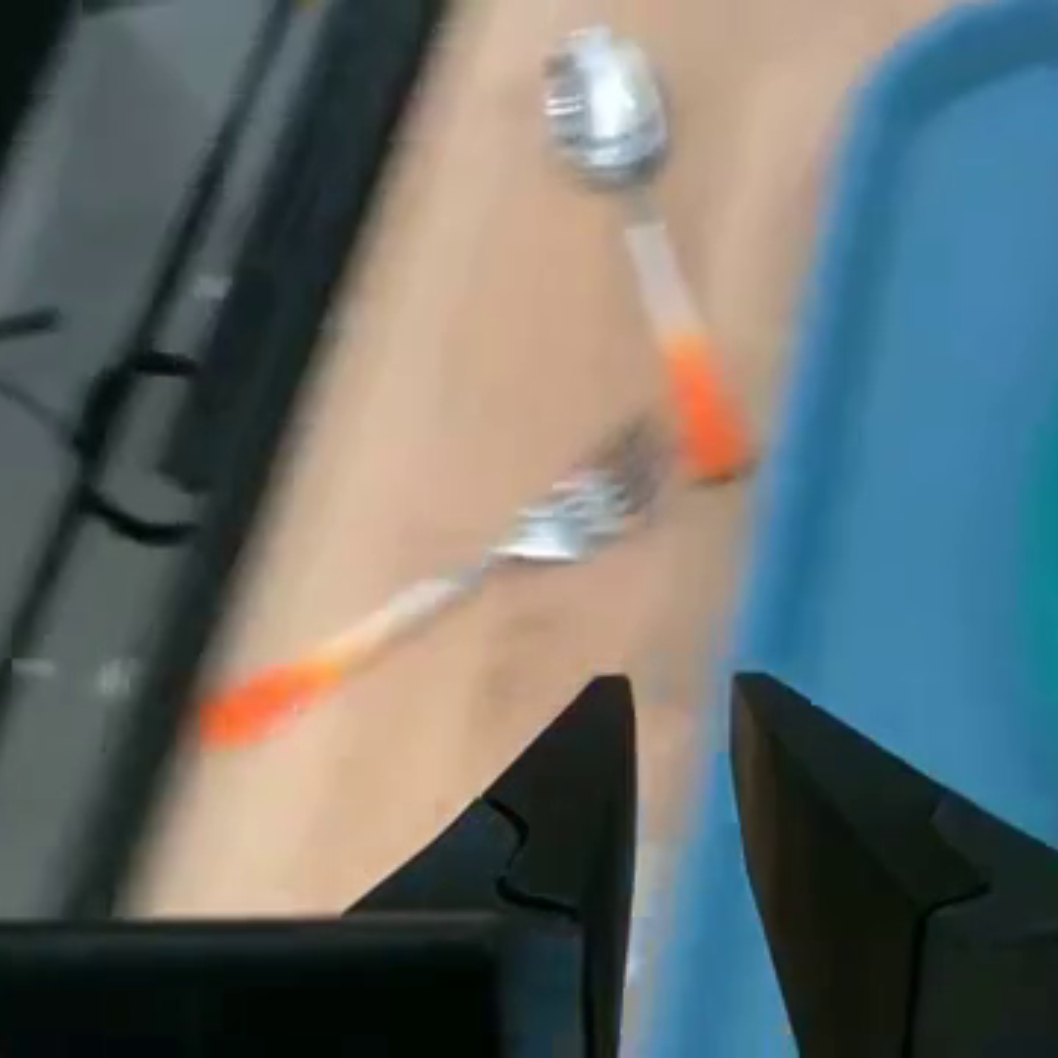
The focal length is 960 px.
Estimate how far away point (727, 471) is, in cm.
32.0
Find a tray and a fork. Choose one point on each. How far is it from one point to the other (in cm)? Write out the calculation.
Tray: at (983, 248), depth: about 31.8 cm
Fork: at (565, 527), depth: about 33.4 cm
Offset across the image: about 16.9 cm
Depth offset = 33.4 - 31.8 = 1.6 cm
Distance = sqrt(offset across the image^2 + depth offset^2) = sqrt(16.9^2 + 1.6^2) = 17.0 cm
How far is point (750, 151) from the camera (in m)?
0.367
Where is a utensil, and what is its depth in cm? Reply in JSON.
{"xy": [606, 113], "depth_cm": 37.4}
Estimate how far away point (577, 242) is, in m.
0.379
